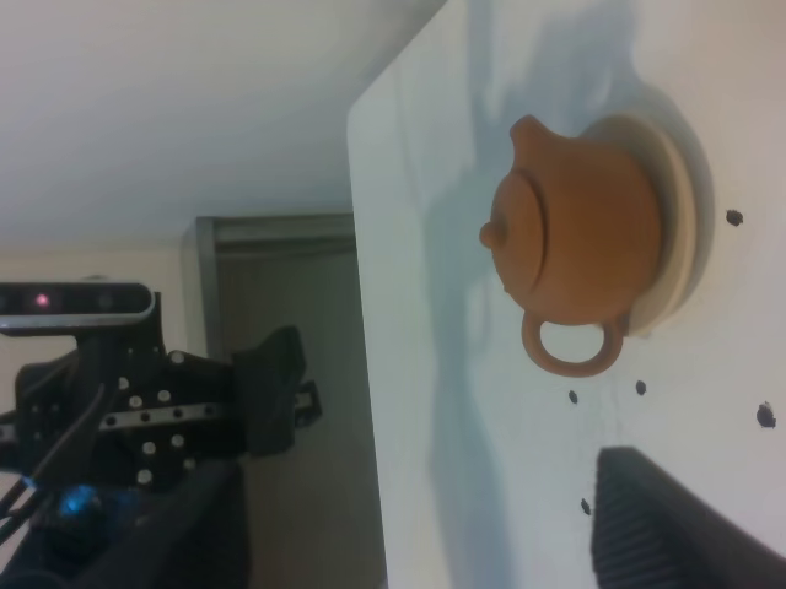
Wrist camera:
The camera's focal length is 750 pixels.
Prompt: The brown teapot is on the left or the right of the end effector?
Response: Right.

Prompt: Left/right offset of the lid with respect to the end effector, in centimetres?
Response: Right 5.6 cm.

